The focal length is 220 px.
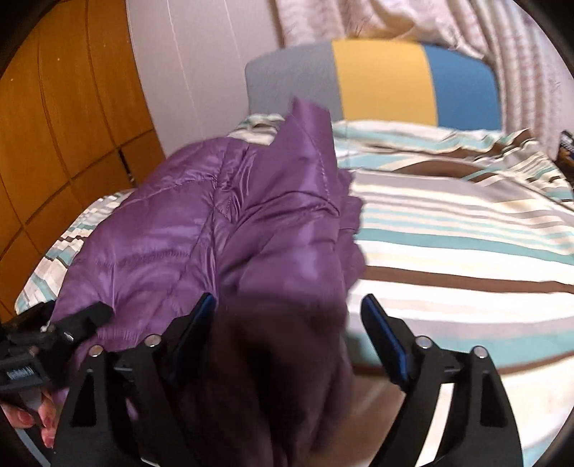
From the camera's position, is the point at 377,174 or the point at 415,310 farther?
the point at 377,174

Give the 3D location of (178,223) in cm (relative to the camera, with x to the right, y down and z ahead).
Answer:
(-7.6, -1.2, 14.1)

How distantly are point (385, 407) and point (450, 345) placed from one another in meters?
0.07

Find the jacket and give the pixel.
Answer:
(222,236)

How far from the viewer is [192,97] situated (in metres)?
1.08

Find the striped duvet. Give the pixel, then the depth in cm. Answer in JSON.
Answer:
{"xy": [448, 234], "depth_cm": 20.3}

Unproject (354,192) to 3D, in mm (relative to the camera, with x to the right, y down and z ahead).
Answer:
(91, -65, 286)

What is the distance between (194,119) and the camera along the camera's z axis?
3.875ft

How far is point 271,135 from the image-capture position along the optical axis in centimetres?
67.8

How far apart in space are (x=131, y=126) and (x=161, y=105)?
0.840 ft

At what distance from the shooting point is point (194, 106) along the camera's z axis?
1.12 m

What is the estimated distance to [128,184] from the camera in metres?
1.15

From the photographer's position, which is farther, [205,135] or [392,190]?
[205,135]

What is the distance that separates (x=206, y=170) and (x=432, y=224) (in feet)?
0.81

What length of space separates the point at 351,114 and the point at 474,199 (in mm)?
623

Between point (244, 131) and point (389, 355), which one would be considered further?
point (244, 131)

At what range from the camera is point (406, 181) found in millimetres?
290

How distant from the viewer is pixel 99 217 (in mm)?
453

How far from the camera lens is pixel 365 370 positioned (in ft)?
0.43
